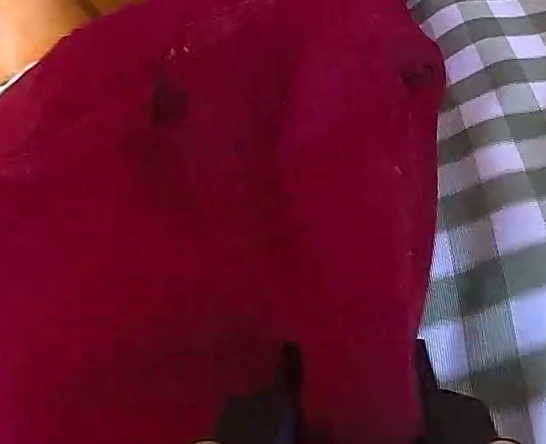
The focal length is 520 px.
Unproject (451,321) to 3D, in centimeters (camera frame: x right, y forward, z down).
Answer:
(4.8, 13.4, 2.7)

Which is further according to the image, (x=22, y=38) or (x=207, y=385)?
(x=22, y=38)

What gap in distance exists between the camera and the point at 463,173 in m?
0.159

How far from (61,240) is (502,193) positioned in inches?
6.24

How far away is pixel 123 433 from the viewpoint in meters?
0.146

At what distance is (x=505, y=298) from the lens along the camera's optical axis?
12.8cm

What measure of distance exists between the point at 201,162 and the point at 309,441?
10.2 centimetres

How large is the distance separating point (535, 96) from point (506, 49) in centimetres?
3.0

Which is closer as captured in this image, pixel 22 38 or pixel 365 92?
pixel 365 92

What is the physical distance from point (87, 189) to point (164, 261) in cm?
5.8

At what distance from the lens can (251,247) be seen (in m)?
0.151

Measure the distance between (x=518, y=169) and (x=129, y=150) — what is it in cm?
14.1

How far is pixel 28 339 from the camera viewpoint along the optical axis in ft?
0.565

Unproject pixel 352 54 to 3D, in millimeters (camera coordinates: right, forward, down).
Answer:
(24, 154, -52)

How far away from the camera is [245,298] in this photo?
146 millimetres

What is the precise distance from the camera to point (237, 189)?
0.530 feet

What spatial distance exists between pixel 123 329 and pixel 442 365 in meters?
0.097

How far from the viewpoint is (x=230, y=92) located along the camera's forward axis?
0.176 meters

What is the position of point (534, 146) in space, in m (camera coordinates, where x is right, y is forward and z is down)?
(0.084, 0.152, -0.025)

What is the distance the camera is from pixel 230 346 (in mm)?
142

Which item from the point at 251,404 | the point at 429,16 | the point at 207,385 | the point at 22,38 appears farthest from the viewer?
the point at 22,38

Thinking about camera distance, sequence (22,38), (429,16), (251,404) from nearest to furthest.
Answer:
(251,404), (429,16), (22,38)
